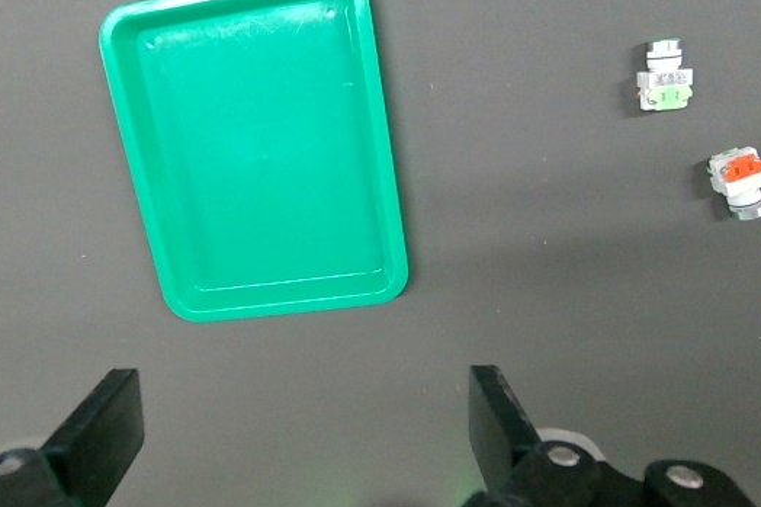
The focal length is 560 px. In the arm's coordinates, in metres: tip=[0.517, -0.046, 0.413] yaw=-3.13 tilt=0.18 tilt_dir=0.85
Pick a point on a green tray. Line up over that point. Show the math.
Green tray: pixel (246, 90)
Spot straight below the gripper: (380, 167)
Offset right in the image ≈ -0.137 m
Offset up in the image ≈ 0.075 m
Image right, in the arm's axes = (cos(yaw), sin(yaw)) = (cos(-3.13), sin(-3.13)) = (-1.000, -0.012)
Image up, in the arm's axes = (-sin(yaw), cos(yaw)) = (0.012, -1.000)
Move = offset right · image right + offset up · image up = -0.137 · (-1.000, -0.012) + 0.075 · (0.012, -1.000) = (0.138, -0.073) m
New position = tip + move = (0.517, -0.046) + (0.138, -0.073) = (0.655, -0.119) m
Distance to move = √(0.138² + (-0.073)²) = 0.156 m
Already lined up (within 0.02 m)? 0.156 ≥ 0.02, so no
